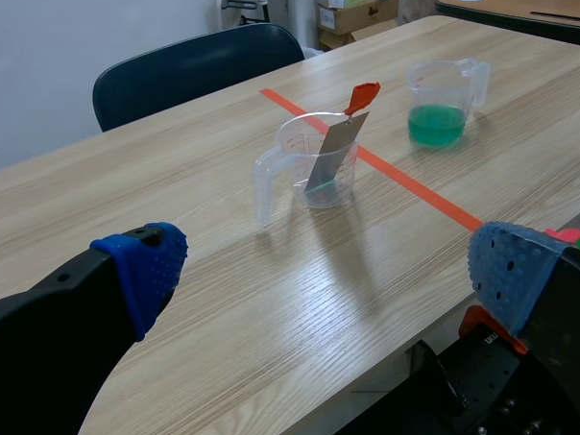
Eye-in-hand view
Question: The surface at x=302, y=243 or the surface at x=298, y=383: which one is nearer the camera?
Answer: The surface at x=298, y=383 is closer.

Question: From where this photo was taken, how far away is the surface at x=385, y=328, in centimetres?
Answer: The depth is 32.7 cm.

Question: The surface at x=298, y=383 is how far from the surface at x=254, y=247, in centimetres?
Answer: I get 15.4 cm.

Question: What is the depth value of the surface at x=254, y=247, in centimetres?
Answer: Roughly 40.4 cm.

